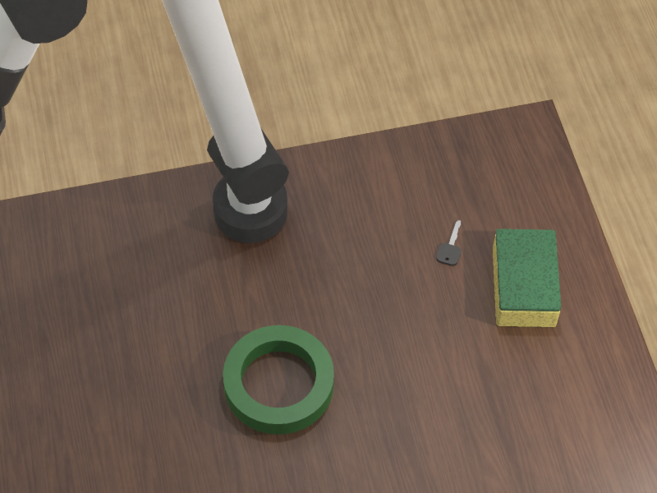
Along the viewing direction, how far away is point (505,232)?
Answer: It's roughly 1.65 m from the lens.
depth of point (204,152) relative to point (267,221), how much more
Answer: 0.93 m behind.
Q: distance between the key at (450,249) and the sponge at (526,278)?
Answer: ~0.10 m
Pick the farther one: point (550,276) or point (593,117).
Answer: Point (593,117) is deeper.
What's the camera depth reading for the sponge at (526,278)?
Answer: Approximately 1.62 m.
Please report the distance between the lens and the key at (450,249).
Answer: The key at (450,249) sits about 1.68 m away.
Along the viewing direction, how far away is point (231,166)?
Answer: 1.59 m.
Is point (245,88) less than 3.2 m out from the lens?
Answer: Yes
